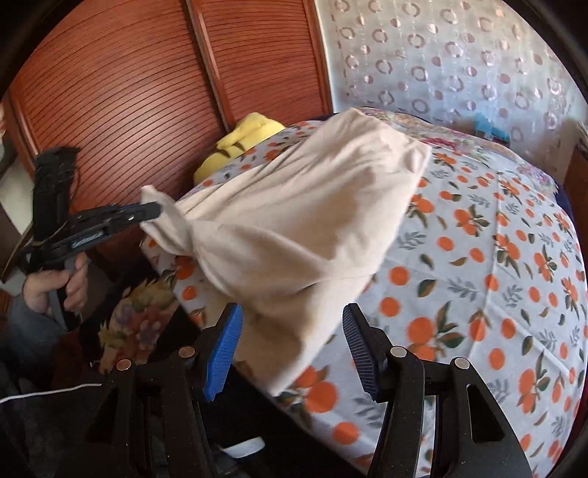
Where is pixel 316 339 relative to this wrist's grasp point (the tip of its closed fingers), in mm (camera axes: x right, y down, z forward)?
(17, 32, 40)

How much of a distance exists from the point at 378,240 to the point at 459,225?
143mm

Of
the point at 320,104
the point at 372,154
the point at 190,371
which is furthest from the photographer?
the point at 320,104

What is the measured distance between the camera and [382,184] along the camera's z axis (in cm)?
26.9

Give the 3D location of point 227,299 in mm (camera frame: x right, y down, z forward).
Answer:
(-69, 51, 233)

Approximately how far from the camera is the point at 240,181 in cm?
32.7

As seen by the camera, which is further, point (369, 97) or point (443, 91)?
point (369, 97)

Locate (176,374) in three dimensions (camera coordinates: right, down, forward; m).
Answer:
(-0.040, 0.042, 0.063)

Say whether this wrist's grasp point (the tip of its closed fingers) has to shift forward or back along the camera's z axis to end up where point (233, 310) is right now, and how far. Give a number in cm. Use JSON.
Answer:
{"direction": "back", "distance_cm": 2.2}

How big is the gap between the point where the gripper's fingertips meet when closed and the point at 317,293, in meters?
0.052

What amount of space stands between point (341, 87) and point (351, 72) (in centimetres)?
21.1

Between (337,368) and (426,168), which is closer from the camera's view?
(337,368)

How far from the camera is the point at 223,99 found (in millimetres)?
687

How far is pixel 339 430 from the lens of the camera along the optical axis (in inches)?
5.70

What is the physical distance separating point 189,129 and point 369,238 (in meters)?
0.806

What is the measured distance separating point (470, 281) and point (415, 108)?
2.002m

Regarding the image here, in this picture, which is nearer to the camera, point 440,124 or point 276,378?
point 276,378

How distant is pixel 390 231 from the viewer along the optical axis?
23.2cm

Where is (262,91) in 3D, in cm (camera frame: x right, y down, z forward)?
(-13.0, -68.7, 80.1)

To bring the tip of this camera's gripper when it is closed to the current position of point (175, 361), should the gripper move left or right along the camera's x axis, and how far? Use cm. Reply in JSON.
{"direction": "left", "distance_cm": 4.5}

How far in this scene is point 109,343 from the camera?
1.861ft

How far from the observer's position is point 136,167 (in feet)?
2.013

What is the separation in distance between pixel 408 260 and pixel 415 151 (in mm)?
209

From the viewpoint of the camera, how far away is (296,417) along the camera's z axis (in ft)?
0.546

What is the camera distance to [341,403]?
160 mm

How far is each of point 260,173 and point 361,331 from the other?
0.991ft

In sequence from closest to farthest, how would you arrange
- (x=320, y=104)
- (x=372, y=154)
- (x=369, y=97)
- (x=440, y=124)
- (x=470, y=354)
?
(x=470, y=354) < (x=372, y=154) < (x=320, y=104) < (x=440, y=124) < (x=369, y=97)
